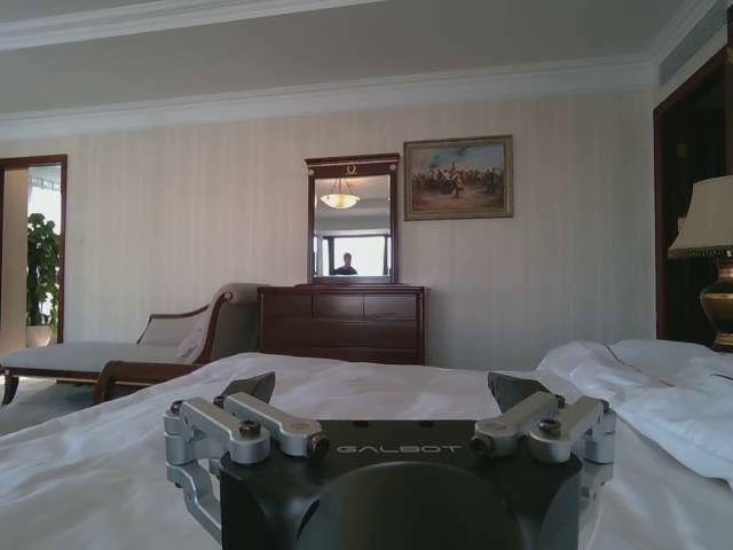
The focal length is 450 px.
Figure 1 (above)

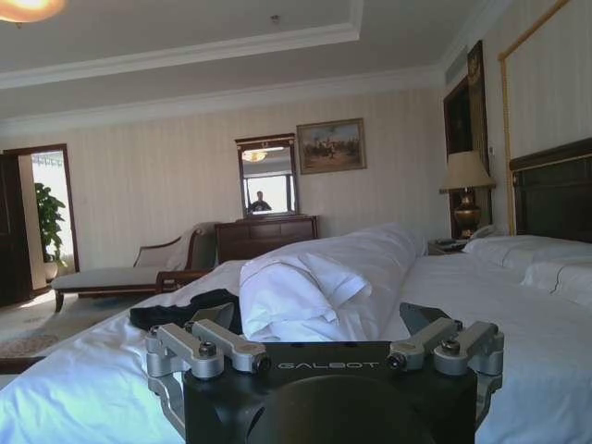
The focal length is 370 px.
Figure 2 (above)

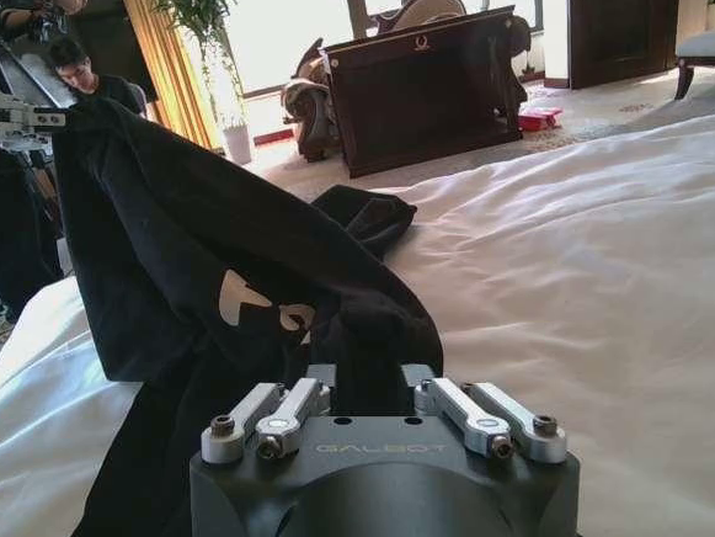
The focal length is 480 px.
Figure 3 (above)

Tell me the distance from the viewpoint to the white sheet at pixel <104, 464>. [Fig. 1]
0.59 meters
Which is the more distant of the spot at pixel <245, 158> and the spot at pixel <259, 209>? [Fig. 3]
the spot at pixel <245, 158>
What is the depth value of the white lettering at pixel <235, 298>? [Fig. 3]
0.32 meters
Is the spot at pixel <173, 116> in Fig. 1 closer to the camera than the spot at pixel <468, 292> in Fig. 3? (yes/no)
no
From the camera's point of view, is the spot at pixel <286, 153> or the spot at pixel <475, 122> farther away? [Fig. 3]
the spot at pixel <286, 153>
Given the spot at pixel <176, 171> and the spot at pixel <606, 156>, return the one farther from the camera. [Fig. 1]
the spot at pixel <176, 171>
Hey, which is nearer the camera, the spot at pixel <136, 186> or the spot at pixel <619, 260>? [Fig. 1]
the spot at pixel <619, 260>
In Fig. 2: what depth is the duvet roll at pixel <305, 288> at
0.91 meters
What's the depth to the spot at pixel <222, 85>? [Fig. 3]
4.30 meters
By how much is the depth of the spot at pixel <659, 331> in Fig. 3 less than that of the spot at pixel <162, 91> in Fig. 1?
3.31 meters
